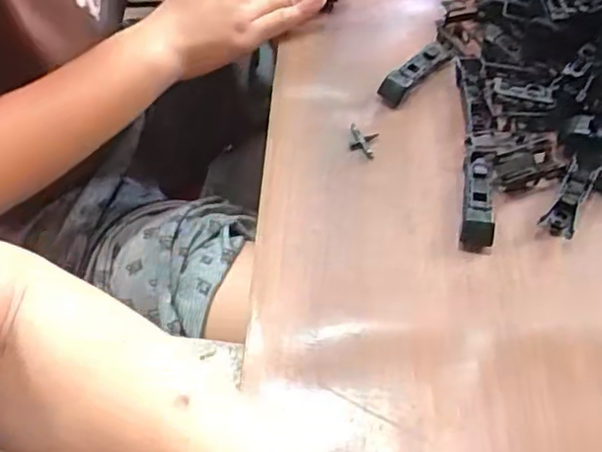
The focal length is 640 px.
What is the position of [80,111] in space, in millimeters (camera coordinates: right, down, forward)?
(-167, -87, 482)

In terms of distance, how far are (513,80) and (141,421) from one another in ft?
1.101

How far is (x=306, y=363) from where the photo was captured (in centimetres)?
33.6

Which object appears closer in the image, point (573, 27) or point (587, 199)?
point (587, 199)

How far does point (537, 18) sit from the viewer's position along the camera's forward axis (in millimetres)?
455

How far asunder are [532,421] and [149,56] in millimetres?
361

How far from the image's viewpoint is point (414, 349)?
13.45 inches

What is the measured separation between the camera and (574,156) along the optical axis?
1.329 ft

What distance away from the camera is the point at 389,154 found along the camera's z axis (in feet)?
1.404

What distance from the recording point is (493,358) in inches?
13.28

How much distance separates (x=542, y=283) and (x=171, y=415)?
0.229 metres

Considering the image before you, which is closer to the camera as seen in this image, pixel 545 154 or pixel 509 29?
pixel 545 154

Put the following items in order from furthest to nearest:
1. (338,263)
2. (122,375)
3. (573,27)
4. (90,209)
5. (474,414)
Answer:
(90,209) → (573,27) → (338,263) → (474,414) → (122,375)

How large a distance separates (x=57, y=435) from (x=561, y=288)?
0.903ft

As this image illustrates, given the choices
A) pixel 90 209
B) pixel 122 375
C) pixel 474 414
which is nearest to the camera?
pixel 122 375

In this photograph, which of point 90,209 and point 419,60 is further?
point 90,209

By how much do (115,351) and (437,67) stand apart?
0.324m

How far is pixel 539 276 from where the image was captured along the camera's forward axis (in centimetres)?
37.0

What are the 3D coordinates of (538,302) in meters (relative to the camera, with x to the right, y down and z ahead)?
(0.133, 0.043, 0.360)

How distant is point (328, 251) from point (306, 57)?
178mm

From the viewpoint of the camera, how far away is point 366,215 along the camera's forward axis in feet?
1.298

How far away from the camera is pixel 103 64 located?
0.474 m

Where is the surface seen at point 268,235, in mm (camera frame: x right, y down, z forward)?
(-20, 6, 388)
